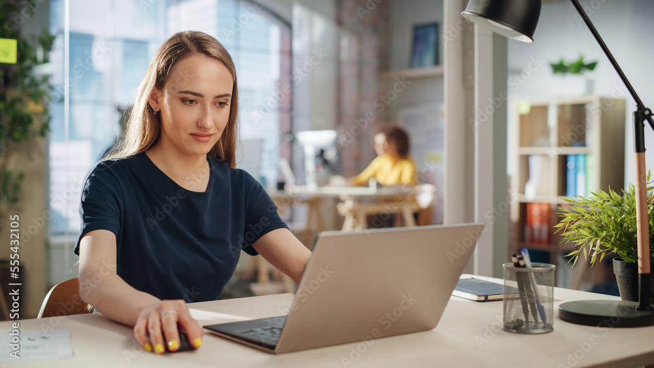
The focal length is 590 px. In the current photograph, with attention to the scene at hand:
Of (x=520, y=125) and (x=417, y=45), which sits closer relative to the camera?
(x=520, y=125)

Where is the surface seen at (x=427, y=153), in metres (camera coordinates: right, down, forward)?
(1.11, -0.34, 6.48)

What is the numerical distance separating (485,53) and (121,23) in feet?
11.4

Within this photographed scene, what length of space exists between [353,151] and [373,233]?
5.84 meters

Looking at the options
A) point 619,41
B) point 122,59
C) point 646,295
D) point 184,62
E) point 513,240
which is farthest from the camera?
point 122,59

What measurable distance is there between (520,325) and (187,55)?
88 cm

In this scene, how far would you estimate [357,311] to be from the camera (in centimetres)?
85

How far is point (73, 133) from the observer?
4344mm

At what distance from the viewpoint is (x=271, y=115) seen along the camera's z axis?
6043 millimetres

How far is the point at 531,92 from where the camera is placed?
120 inches

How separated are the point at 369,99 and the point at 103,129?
125 inches

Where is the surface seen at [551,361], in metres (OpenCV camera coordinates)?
(0.30, 0.24, 0.79)

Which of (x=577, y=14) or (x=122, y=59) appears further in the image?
(x=122, y=59)

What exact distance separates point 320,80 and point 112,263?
5.49 meters

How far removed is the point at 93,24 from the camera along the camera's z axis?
4.47 m

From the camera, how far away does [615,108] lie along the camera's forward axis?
2.07 metres

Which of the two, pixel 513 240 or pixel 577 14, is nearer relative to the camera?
pixel 577 14

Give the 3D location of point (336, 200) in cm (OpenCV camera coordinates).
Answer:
(11, 19, 651)

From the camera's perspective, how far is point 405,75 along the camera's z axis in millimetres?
6605

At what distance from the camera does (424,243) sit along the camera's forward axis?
833mm

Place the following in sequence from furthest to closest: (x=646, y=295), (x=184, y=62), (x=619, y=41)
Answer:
(x=619, y=41) > (x=184, y=62) > (x=646, y=295)

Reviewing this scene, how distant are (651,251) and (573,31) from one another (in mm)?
1326

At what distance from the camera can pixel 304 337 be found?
0.82 m
